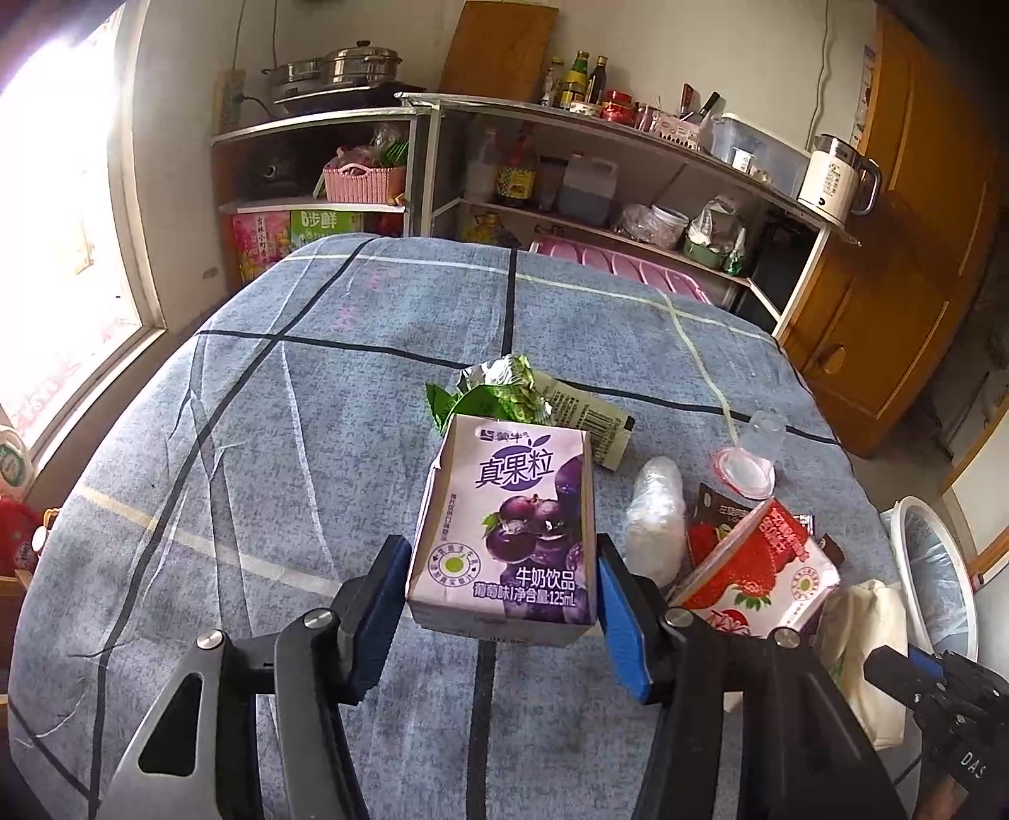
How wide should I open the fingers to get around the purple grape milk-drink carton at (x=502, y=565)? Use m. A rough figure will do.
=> I'd say 0.05 m.
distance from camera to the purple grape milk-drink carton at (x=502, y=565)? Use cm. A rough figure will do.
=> 10 cm or so.
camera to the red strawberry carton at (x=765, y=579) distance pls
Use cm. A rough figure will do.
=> I'd say 11 cm.
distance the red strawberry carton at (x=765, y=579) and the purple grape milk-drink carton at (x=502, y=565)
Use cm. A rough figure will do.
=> Around 10 cm.
